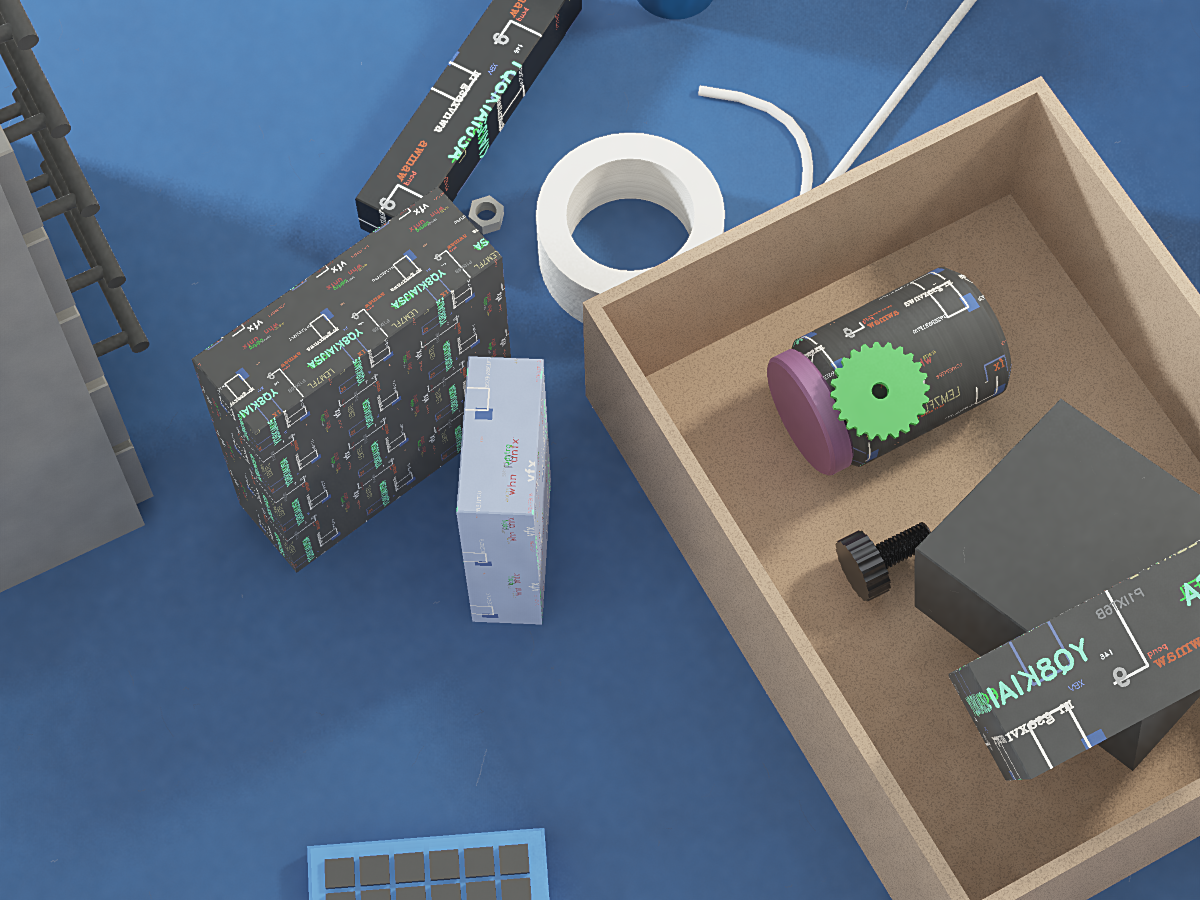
Q1. what is distance of the box at pixel 356,377 to the camera
[m] Use a full sentence.
A1. The distance between the camera and the box at pixel 356,377 comes out to 1.4 m.

Q2. what is distance of pixel 945,218 to the camera
[m] Use a full sentence.
A2. The distance between the camera and pixel 945,218 comes out to 1.6 m.

Q3. what is distance of the jar at pixel 913,323 to the camera
[m] Use a full sentence.
A3. The distance between the camera and the jar at pixel 913,323 comes out to 1.5 m.

Q4. what is distance of pixel 57,812 to the camera
[m] Use a full sentence.
A4. The distance between the camera and pixel 57,812 comes out to 1.5 m.

Q5. what is distance of pixel 713,132 to the camera
[m] Use a full sentence.
A5. The distance between the camera and pixel 713,132 comes out to 1.7 m.

Q6. what is distance of pixel 526,542 to the camera
[m] Use a full sentence.
A6. The distance between the camera and pixel 526,542 comes out to 1.4 m.

Q7. quick q: pixel 883,520 under 1 m from the cam? Reply YES or NO.
A7. NO

Q8. how far the jar at pixel 913,323 from the box at pixel 356,377
[m] Use a full sentence.
A8. The Euclidean distance from the jar at pixel 913,323 to the box at pixel 356,377 measures 0.3 m.

